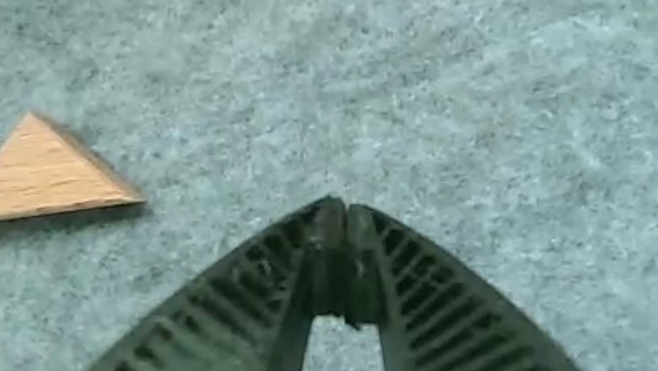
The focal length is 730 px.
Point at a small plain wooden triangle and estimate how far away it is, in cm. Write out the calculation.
Pixel: (35, 174)
Endpoints: (32, 113), (46, 215)
Size in pixels = sqrt((46 - 32)^2 + (215 - 113)^2) = 103 px
Physical size ≈ 2.5 cm
Distance = focal length * physical size / size in pixels = 730 * 2.5 / 103 = 17.7 cm
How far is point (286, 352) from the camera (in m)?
0.098
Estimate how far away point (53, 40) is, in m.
0.191
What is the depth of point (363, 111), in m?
0.178
